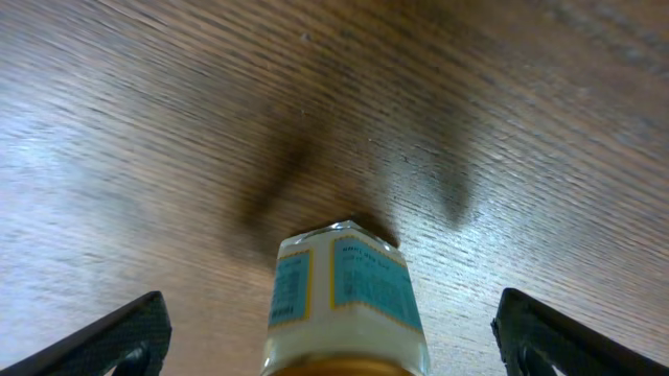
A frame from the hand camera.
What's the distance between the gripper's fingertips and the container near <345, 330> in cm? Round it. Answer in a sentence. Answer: The separation between the fingertips and the container near <345, 330> measures 2 centimetres.
